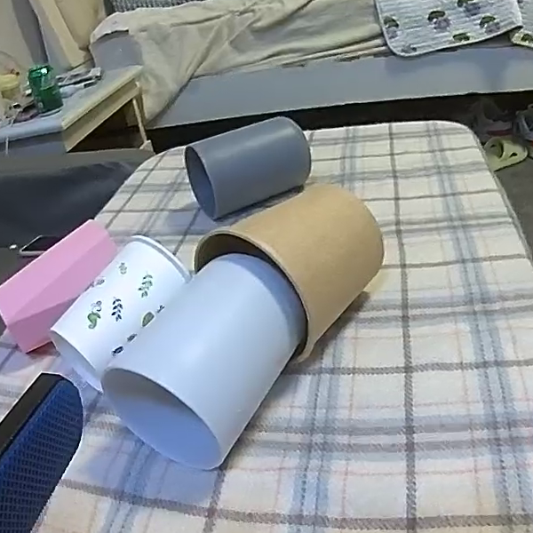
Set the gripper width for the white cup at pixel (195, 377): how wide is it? Around 64 mm.
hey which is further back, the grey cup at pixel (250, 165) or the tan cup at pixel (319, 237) The grey cup.
